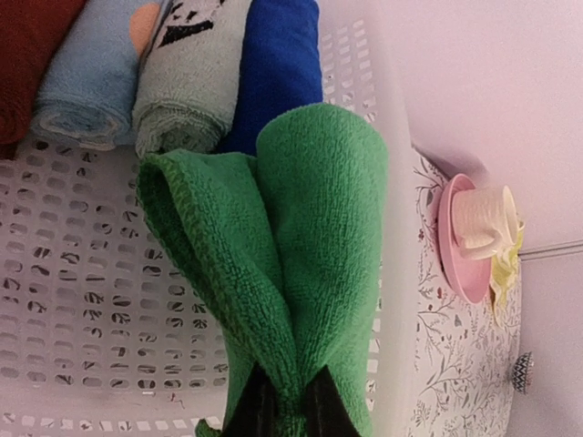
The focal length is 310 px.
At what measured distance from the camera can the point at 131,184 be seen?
16.6 centimetres

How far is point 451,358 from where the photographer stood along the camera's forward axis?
375mm

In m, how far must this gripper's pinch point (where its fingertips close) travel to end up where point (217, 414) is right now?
0.122

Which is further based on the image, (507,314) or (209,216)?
(507,314)

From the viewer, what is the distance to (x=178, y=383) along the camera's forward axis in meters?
0.162

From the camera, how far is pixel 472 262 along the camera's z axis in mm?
443

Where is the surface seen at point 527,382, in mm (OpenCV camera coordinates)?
(595, 421, 535)

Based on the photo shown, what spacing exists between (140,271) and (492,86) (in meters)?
0.381

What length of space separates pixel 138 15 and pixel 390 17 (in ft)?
0.722

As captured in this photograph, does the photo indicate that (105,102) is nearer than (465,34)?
Yes

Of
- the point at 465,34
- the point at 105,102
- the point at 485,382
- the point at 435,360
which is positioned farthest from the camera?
the point at 485,382

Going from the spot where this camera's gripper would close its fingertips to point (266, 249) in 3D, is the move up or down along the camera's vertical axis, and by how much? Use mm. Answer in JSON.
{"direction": "up", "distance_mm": 41}

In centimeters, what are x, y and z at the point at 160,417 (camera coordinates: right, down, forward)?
(-7.8, 12.4, 15.0)

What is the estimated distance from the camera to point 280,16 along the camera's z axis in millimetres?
171

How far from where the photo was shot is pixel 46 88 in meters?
0.097

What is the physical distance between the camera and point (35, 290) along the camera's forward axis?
0.398ft

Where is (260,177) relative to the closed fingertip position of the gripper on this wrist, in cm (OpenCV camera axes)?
(-1.0, -6.5, 1.8)

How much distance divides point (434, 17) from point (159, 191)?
0.277 m

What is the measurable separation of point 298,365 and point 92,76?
139 millimetres

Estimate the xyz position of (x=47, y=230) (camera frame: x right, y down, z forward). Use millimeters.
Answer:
(-129, 9, 132)

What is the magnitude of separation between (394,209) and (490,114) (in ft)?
0.952

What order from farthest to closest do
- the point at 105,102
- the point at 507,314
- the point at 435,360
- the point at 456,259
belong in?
the point at 507,314 → the point at 456,259 → the point at 435,360 → the point at 105,102

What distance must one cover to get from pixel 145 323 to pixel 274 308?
0.381 ft

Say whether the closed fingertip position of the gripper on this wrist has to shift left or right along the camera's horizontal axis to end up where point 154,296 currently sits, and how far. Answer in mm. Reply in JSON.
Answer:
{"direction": "left", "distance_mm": 78}

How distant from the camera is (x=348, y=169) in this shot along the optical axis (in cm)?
9.3

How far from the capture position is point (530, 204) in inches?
19.83

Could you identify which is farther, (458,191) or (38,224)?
(458,191)
